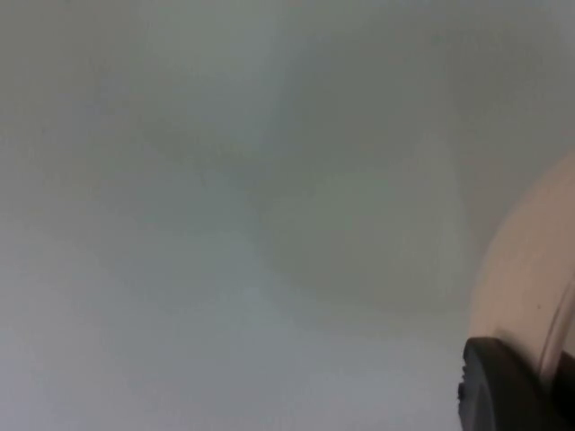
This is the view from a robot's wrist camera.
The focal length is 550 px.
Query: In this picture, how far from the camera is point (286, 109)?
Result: Approx. 0.201 meters.
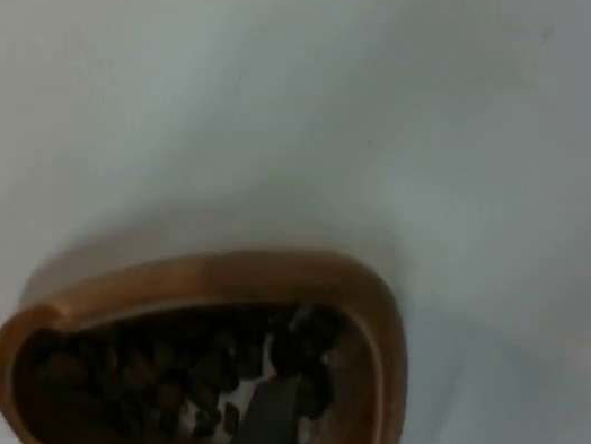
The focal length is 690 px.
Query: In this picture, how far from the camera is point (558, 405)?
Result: Approx. 0.179 meters.
